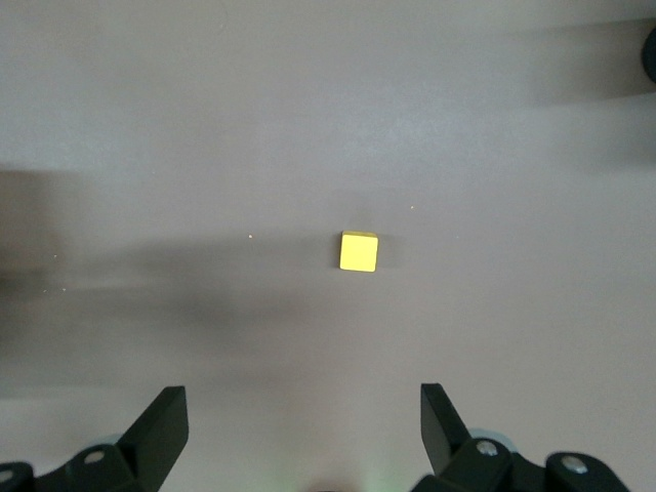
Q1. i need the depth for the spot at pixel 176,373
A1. ~65.6 cm.

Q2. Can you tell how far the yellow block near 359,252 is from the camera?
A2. ~56.1 cm.

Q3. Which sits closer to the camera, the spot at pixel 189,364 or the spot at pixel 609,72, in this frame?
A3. The spot at pixel 609,72.

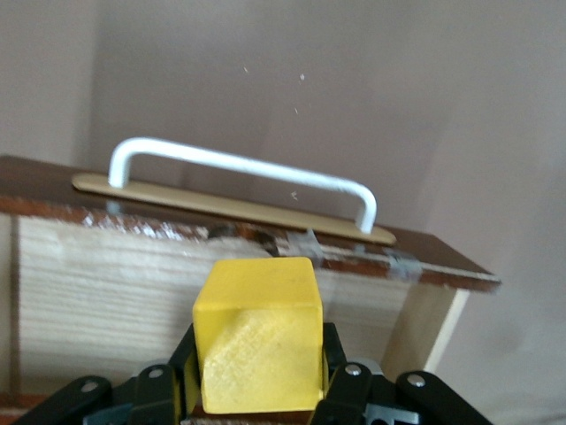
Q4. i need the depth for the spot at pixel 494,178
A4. ~39.7 cm.

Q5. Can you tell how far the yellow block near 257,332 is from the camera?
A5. ~13.6 cm.

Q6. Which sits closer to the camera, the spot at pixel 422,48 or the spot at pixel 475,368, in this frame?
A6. The spot at pixel 422,48.

